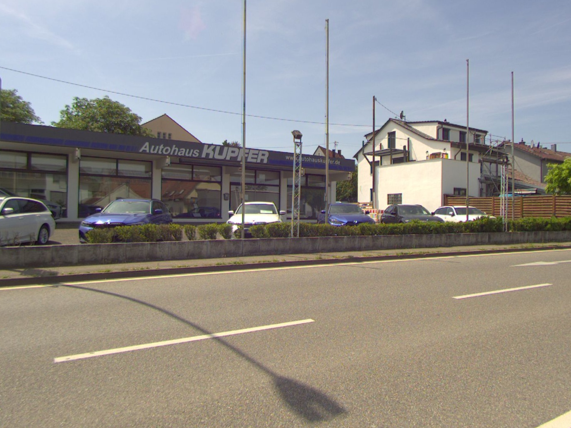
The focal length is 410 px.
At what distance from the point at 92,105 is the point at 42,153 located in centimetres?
2602

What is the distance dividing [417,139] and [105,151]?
2853cm

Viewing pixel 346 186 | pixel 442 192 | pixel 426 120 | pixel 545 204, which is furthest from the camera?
pixel 346 186

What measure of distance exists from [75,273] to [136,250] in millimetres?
1969

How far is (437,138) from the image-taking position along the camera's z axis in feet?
120

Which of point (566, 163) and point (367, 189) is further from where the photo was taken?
point (367, 189)

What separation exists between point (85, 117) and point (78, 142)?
23923 millimetres

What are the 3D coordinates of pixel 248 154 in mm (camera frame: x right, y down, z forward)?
(-1978, -3089, 21735)

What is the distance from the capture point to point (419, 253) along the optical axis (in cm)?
1250

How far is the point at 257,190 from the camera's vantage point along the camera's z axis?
29.2 m

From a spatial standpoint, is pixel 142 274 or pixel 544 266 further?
pixel 544 266

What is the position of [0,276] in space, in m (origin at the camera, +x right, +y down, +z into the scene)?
(-5.03, 1.05, 7.07)

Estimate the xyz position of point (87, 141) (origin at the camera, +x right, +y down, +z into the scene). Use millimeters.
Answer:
(-8620, -3036, 17432)

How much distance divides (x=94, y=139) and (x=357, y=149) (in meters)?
32.2

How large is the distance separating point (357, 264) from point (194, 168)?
15.3 m

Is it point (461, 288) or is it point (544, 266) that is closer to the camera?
point (461, 288)

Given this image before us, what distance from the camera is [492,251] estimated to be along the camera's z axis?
13459 mm

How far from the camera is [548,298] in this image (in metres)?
6.77

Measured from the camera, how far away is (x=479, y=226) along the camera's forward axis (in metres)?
16.6

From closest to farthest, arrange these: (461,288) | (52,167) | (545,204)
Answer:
(461,288)
(52,167)
(545,204)

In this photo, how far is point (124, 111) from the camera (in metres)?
40.8

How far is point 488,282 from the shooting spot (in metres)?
8.05

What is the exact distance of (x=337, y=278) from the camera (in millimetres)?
8186
